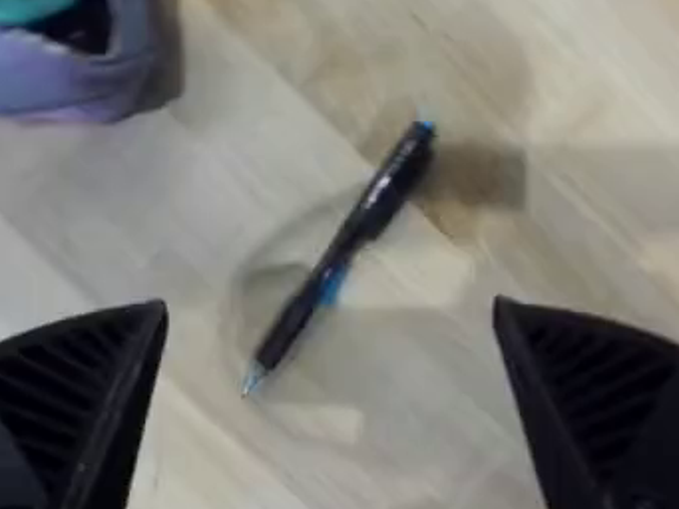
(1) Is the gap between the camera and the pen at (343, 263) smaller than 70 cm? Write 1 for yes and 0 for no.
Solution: 1
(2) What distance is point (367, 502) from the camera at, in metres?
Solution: 0.338 m, roughly.
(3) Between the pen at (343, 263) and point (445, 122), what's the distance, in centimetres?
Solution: Looks like 7.5 cm.
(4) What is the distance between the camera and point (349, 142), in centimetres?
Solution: Point (349, 142) sits about 31.7 cm away.
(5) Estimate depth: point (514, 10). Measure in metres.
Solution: I'd say 0.304 m.
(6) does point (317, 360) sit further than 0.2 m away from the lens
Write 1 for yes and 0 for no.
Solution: 1
